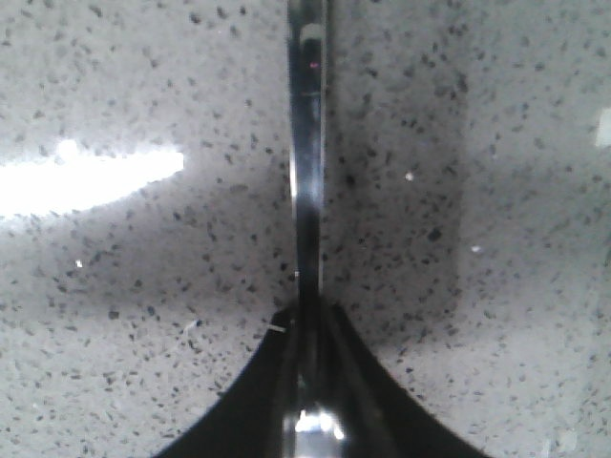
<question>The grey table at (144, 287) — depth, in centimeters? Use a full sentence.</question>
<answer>The scene depth at the grey table at (144, 287) is 11.7 cm.</answer>
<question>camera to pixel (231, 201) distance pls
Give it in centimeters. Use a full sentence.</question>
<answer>In this image, the depth of pixel (231, 201) is roughly 11.1 cm.</answer>
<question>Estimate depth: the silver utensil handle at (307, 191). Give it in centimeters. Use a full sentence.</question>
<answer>Looking through the camera, the silver utensil handle at (307, 191) is about 11.0 cm away.</answer>
